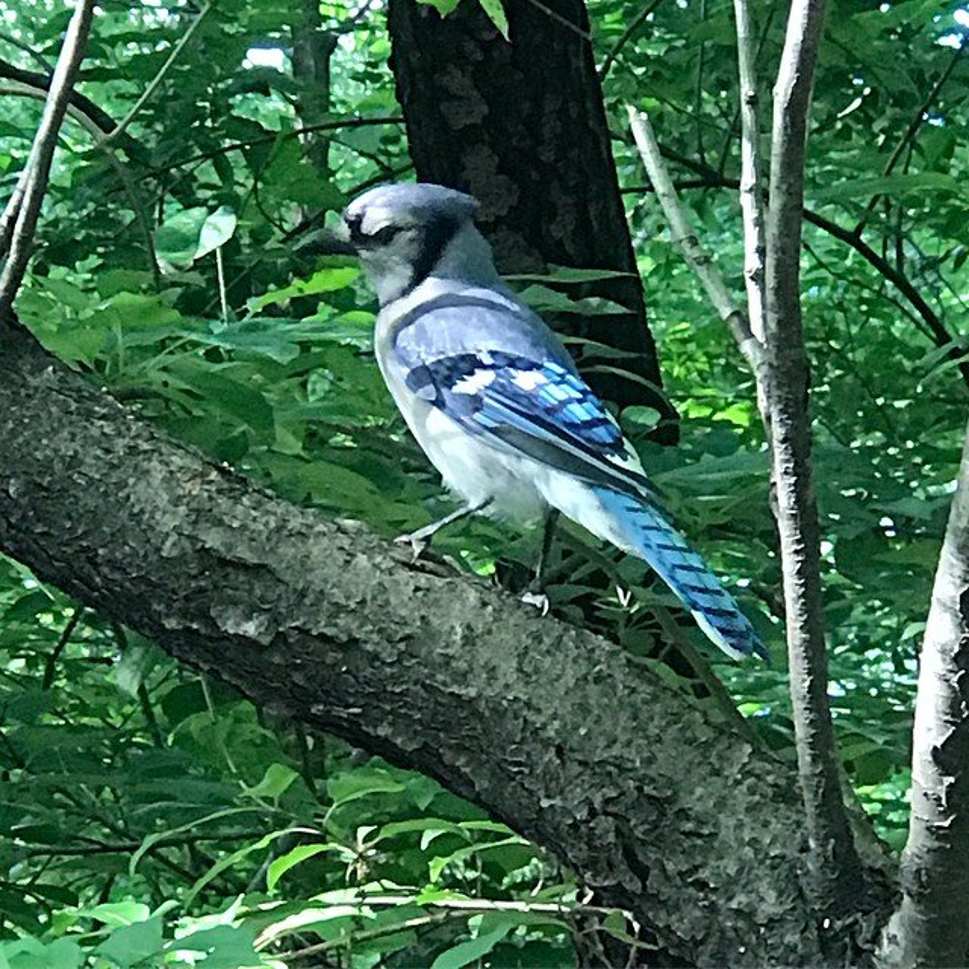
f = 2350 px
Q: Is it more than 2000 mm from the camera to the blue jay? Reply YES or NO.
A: NO
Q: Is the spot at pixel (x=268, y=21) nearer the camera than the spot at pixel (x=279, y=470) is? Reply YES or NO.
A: NO
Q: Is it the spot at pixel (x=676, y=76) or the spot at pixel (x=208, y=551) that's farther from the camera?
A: the spot at pixel (x=676, y=76)
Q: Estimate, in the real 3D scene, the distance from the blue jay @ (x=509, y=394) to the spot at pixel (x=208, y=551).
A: 235 mm
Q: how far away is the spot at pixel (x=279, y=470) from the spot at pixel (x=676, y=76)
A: 476 mm
